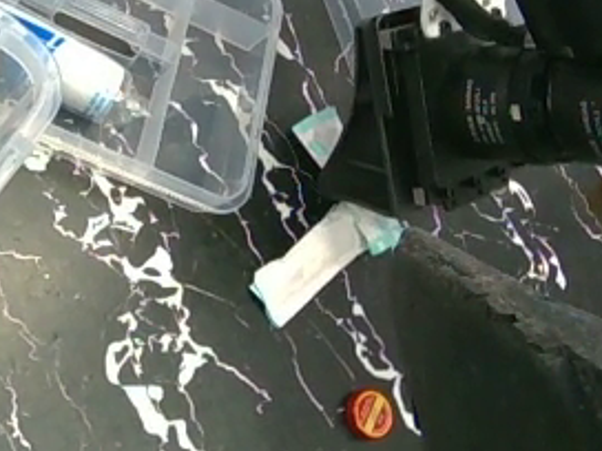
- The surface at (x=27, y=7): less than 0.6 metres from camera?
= yep
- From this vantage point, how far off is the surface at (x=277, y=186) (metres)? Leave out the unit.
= 0.499
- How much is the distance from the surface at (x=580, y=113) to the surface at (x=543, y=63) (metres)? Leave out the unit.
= 0.029
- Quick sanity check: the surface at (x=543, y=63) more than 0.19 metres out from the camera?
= yep
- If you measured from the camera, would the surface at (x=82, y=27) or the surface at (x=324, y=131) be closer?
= surface at (x=82, y=27)
